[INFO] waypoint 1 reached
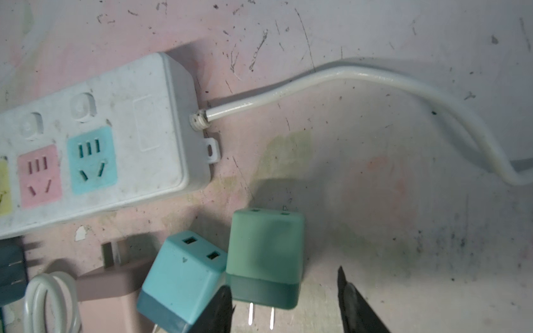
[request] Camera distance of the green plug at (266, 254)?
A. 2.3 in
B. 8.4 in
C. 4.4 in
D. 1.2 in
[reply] C.
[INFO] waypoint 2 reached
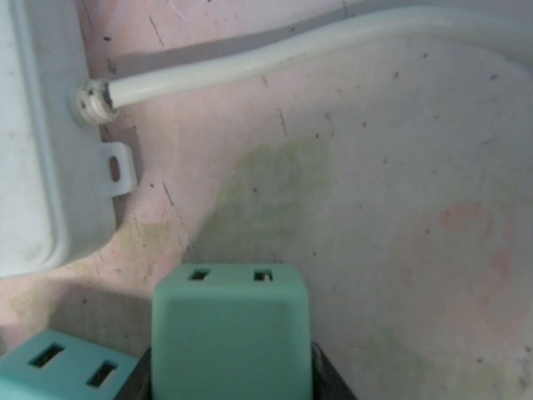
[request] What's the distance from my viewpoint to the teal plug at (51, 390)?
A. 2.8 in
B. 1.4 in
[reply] A.
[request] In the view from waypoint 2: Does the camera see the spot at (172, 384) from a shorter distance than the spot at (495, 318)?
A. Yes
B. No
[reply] A.
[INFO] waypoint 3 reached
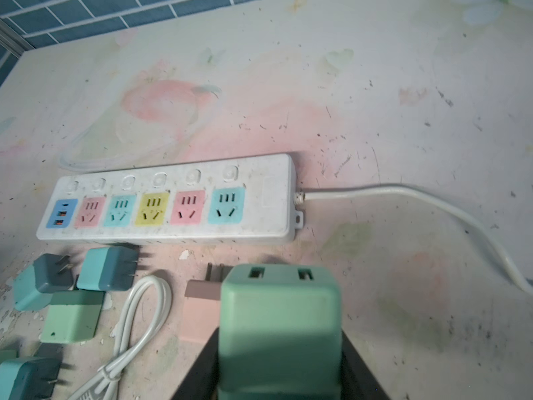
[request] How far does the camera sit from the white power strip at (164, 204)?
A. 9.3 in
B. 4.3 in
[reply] A.
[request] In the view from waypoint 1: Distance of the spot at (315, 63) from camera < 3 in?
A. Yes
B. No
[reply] B.
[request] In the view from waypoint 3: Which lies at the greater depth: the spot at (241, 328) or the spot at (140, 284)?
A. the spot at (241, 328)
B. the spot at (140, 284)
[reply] B.
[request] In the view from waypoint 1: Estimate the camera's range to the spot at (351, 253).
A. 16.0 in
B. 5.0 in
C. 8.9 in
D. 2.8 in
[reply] B.
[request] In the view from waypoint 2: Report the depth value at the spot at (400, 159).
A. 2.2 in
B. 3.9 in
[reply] B.
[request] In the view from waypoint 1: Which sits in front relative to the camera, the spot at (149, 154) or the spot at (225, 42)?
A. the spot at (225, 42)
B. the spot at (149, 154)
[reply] B.
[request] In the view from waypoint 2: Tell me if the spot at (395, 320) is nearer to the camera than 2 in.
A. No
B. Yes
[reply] A.
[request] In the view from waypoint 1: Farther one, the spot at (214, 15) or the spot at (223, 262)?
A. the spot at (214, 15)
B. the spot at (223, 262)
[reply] A.
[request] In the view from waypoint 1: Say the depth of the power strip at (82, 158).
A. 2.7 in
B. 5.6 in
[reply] B.
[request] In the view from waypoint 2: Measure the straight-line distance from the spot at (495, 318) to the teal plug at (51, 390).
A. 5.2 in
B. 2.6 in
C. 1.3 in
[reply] A.
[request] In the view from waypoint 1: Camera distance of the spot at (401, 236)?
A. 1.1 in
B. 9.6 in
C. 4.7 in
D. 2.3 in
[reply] C.
